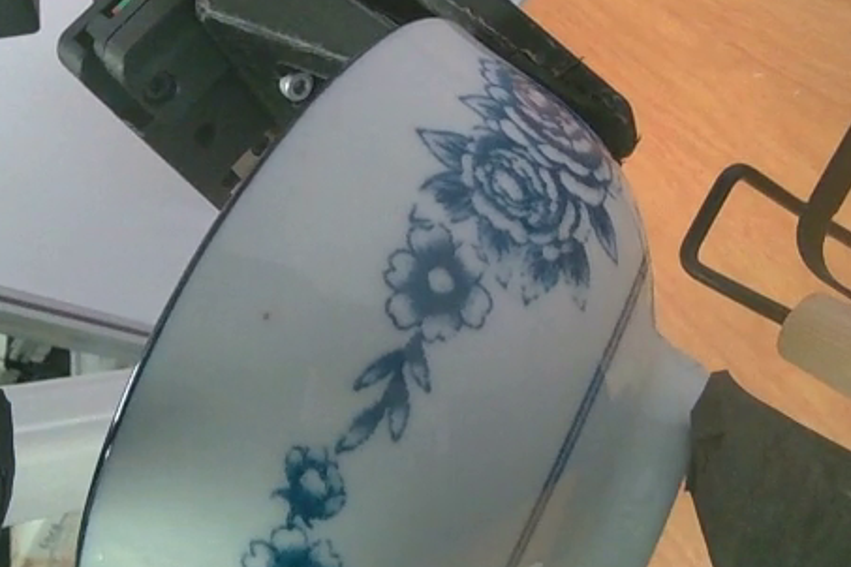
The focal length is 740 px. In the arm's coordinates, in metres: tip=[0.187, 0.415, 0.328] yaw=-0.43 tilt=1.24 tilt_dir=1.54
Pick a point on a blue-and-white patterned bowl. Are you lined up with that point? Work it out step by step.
Blue-and-white patterned bowl: pixel (404, 415)
Spot straight below the gripper: (347, 438)
Gap right in the picture ≈ 0.022 m
Gap up in the picture ≈ -0.004 m
Picture right, in the arm's axes = (cos(yaw), sin(yaw)) = (cos(-0.43), sin(-0.43)) = (0.909, -0.417)
Picture up, in the arm's axes = (-sin(yaw), cos(yaw)) = (0.417, 0.909)
Move = gap right × picture right + gap up × picture up = 0.022 × (0.909, -0.417) + (-0.004) × (0.417, 0.909) = (0.018, -0.013) m
Target = tip + move = (0.187, 0.415) + (0.018, -0.013) = (0.205, 0.402) m
Length of the move = √(0.018² + (-0.013)²) = 0.022 m
Lined up (within 0.02 m)? 0.022 ≥ 0.02, so no
